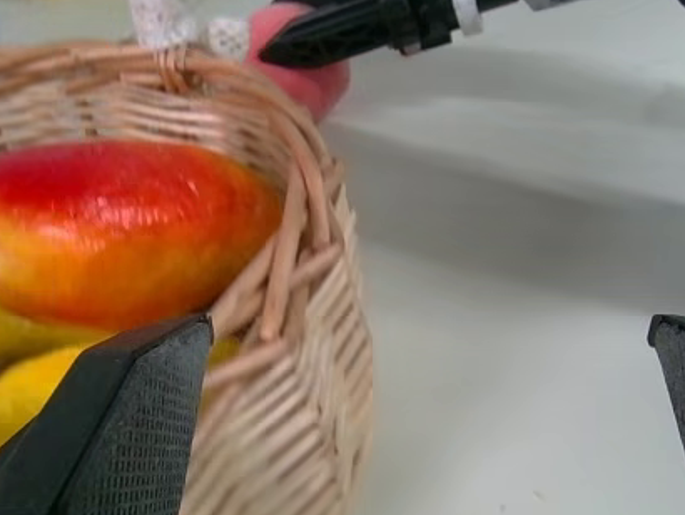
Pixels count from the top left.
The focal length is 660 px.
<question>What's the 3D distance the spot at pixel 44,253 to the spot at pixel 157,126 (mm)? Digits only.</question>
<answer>102</answer>
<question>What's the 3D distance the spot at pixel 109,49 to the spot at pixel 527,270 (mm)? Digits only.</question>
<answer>194</answer>
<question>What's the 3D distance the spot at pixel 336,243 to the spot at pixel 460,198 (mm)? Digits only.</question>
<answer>187</answer>
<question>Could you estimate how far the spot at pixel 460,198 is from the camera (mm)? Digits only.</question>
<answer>338</answer>
